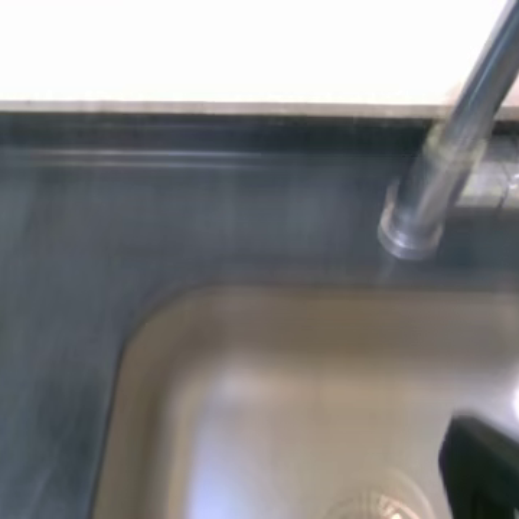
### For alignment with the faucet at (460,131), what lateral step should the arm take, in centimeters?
15.0 centimeters right, approximately.

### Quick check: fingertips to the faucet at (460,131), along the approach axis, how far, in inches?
Something like 9.0 inches.

